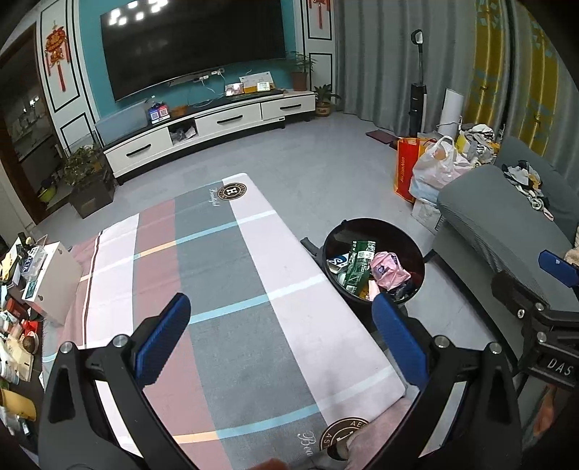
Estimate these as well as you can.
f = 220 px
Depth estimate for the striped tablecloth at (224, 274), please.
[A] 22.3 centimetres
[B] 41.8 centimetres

B

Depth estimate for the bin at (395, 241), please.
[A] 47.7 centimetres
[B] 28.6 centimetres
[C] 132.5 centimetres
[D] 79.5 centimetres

A

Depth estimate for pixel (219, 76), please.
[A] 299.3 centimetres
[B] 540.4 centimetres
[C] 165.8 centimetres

C

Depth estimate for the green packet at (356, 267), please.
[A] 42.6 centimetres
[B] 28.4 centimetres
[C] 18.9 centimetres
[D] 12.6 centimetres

A

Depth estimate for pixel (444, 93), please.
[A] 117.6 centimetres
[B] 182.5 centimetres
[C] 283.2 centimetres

A

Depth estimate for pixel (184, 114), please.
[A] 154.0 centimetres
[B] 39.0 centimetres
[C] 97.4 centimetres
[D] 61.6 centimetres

A

